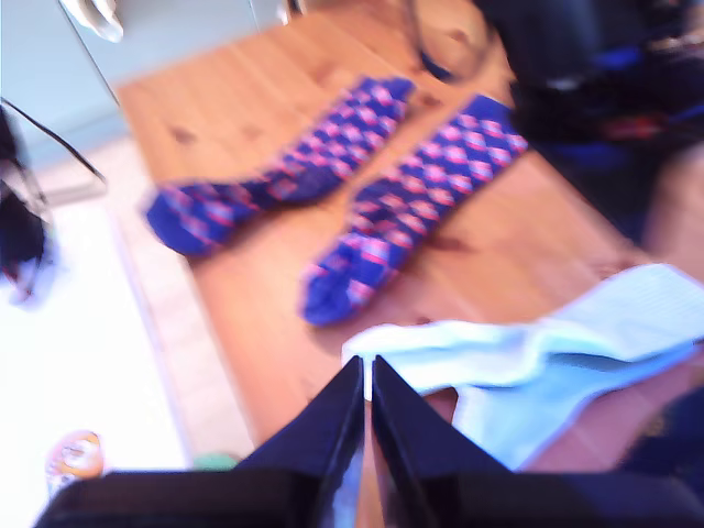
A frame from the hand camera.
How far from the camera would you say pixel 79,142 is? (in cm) 211.6
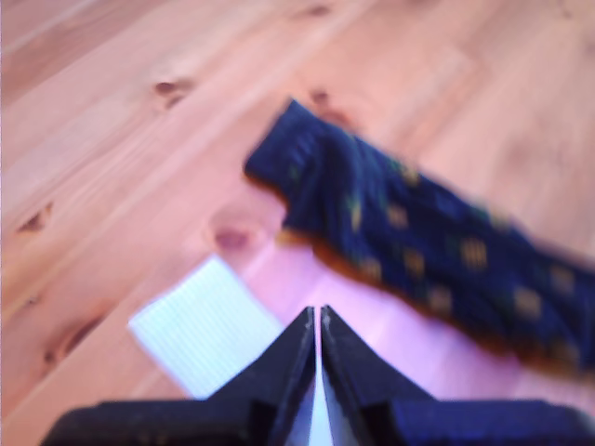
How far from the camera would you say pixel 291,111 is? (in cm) 31.6
